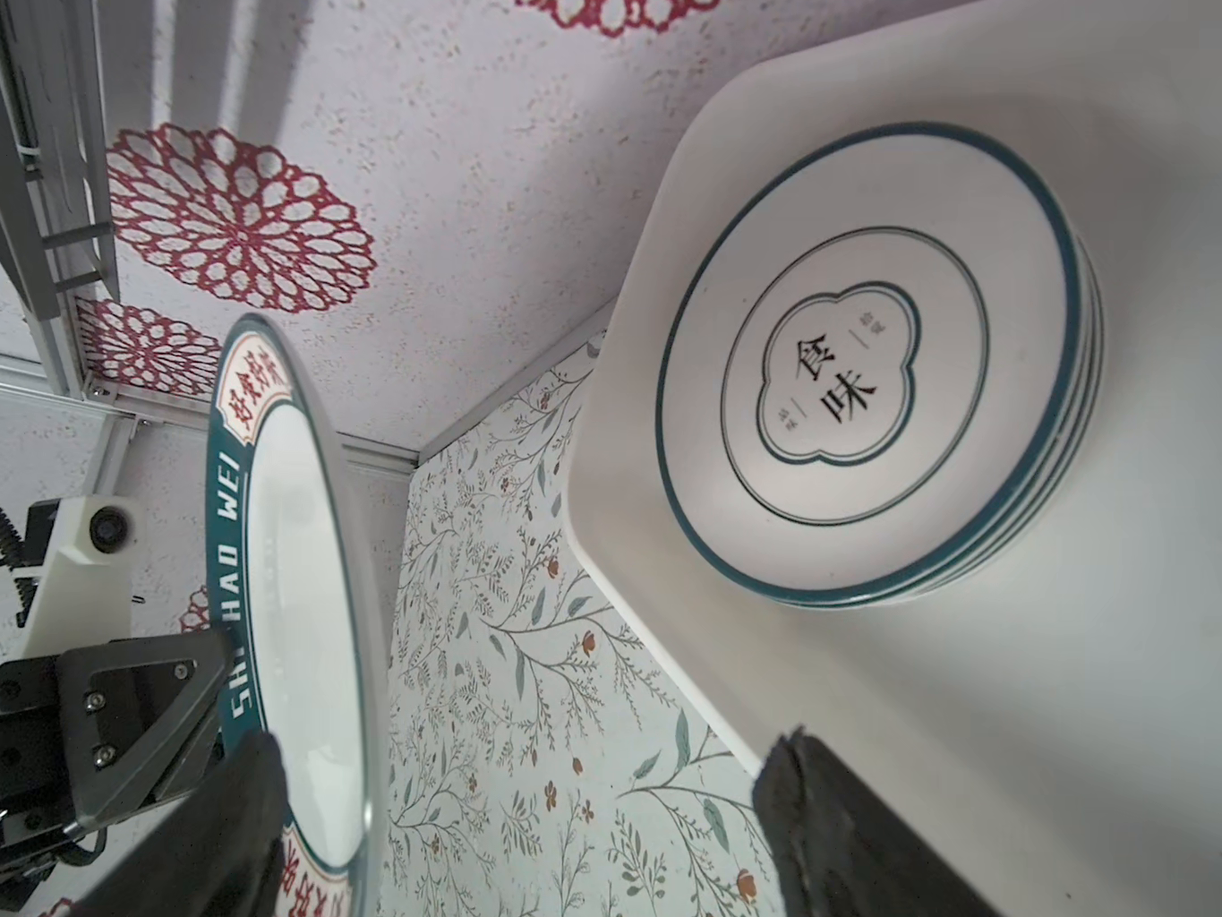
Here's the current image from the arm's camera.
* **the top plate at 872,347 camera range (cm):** 23.8
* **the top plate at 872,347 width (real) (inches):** 6.7
